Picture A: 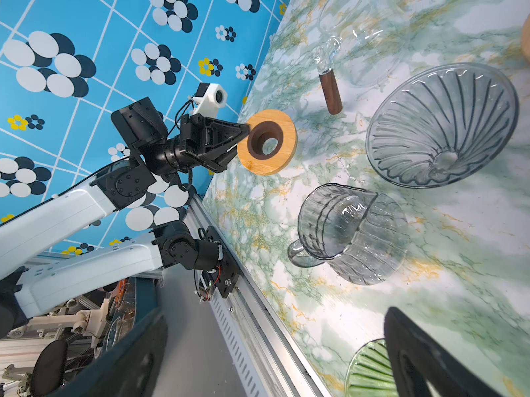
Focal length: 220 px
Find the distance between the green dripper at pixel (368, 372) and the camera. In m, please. Approximately 0.189 metres
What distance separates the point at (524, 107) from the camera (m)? Approximately 0.200 metres
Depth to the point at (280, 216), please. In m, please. Approximately 0.423 metres
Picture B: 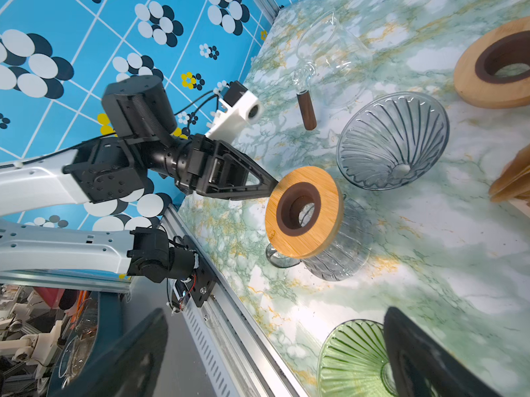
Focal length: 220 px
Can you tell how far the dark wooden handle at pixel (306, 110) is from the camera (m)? Approximately 0.363 metres
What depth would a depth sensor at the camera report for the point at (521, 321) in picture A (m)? Approximately 0.170 metres
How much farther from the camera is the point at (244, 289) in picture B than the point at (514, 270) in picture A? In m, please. 0.233 metres
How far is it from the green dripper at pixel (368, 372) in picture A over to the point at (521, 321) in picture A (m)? Approximately 0.128 metres
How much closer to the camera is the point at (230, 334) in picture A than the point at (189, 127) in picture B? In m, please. 0.304 metres
